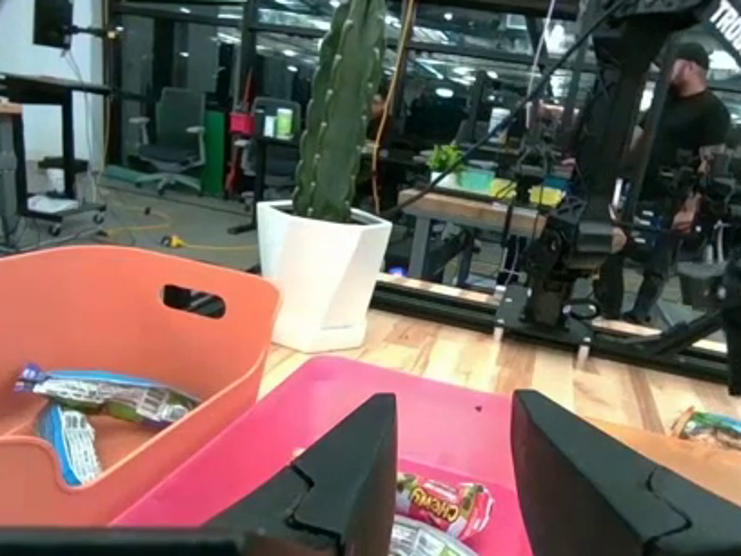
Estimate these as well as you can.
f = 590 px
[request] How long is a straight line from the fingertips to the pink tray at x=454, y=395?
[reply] approximately 0.347 metres
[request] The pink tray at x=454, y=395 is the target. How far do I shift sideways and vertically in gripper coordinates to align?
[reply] right by 0.027 metres, down by 0.155 metres
